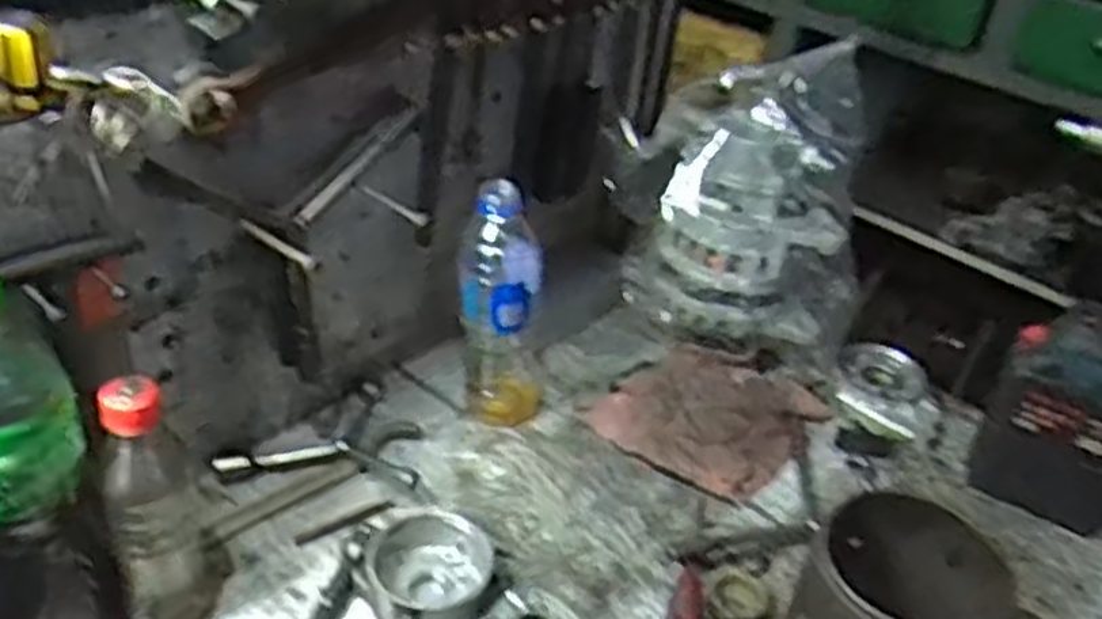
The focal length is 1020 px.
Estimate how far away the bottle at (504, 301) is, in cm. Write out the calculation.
Endpoints: (500, 177), (500, 425)
Physical size ≈ 19.7 cm
Apparent size = 425 - 177 = 248 px
Distance = focal length · physical size / apparent size = 1020 · 19.7 / 248 = 81.0 cm
